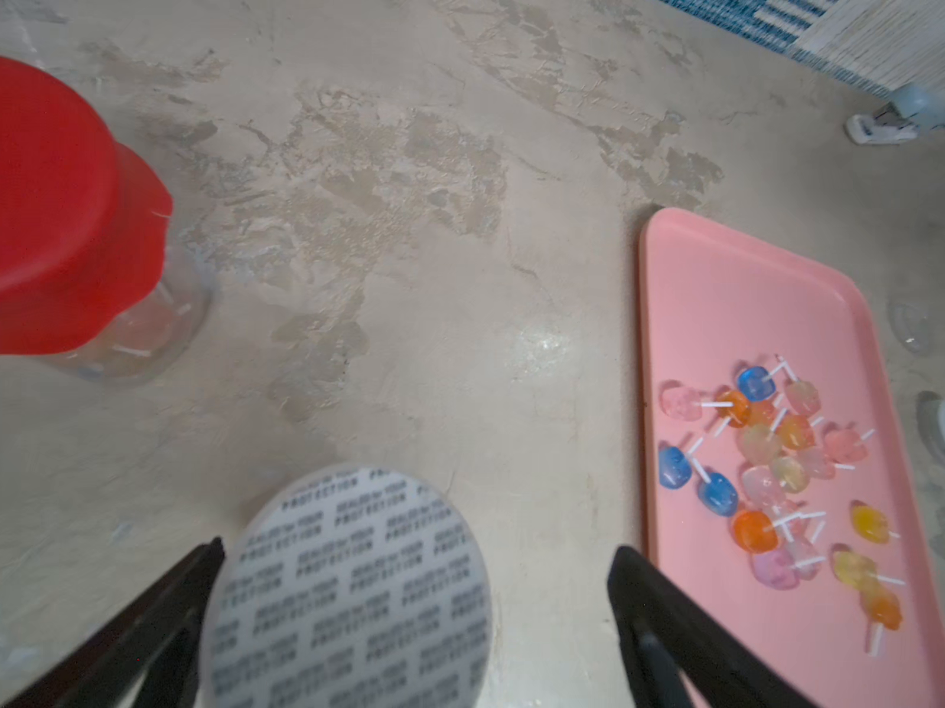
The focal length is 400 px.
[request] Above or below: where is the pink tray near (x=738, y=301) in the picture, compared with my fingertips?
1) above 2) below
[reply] 1
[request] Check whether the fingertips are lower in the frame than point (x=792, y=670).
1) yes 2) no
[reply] 2
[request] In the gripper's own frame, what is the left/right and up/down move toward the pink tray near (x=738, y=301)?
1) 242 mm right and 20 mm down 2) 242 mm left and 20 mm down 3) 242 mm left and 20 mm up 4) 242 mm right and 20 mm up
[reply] 1
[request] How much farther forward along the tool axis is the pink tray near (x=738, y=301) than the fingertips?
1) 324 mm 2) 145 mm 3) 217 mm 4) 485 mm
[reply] 3
